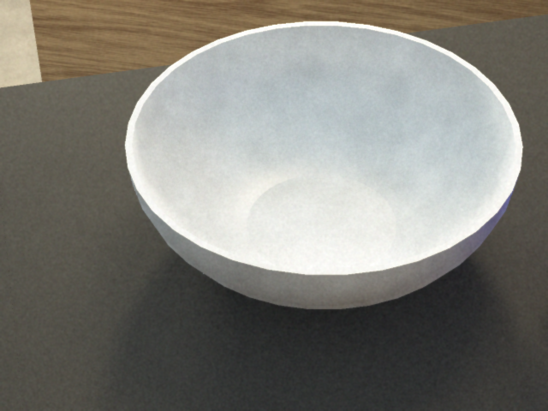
<question>camera distance: the bowl at (x=323, y=162) less than the spot at pixel (x=449, y=372)? Reply YES or NO.</question>
<answer>NO</answer>
<question>Say the depth of the spot at pixel (x=338, y=8). Measure in cm. Roughly is fine. Answer in a sentence.</question>
<answer>From the viewpoint of this photo, the spot at pixel (x=338, y=8) is 131 cm away.</answer>
<question>Camera-to-spot at pixel (x=139, y=81) range (cm)? Roughly is fine. Answer in a sentence.</question>
<answer>The depth of the spot at pixel (x=139, y=81) is 75 cm.</answer>
<question>Estimate how far the spot at pixel (x=449, y=372) lies from the bowl at (x=323, y=162) in the physical scene. Measure in cm. Roughly is fine. Answer in a sentence.</question>
<answer>The straight-line distance between the bowl at (x=323, y=162) and the spot at pixel (x=449, y=372) is 14 cm.</answer>
<question>camera to the spot at pixel (x=303, y=283) distance pls
Measure in cm. Roughly is fine. Answer in a sentence.</question>
<answer>The spot at pixel (x=303, y=283) is at a depth of 56 cm.</answer>
<question>How far is the spot at pixel (x=139, y=81) away from the spot at pixel (x=280, y=229) (cm)? Roughly is fine. Answer in a sentence.</question>
<answer>The segment joining the spot at pixel (x=139, y=81) and the spot at pixel (x=280, y=229) has a length of 14 cm.</answer>
<question>From the camera, how far is the spot at pixel (x=280, y=229) (cm)? Roughly is fine. Answer in a sentence.</question>
<answer>Looking through the camera, the spot at pixel (x=280, y=229) is about 66 cm away.</answer>
